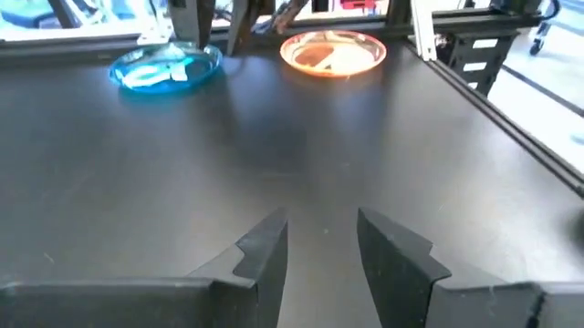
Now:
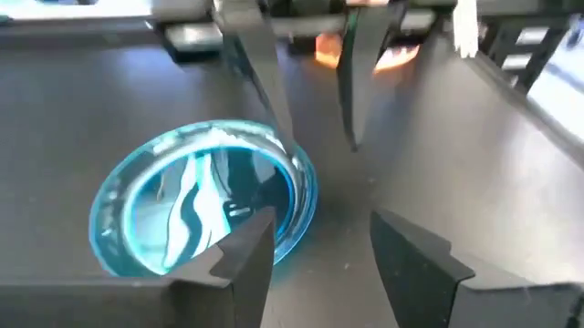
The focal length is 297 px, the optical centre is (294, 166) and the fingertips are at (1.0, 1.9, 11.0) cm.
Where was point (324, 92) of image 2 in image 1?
[300, 92]
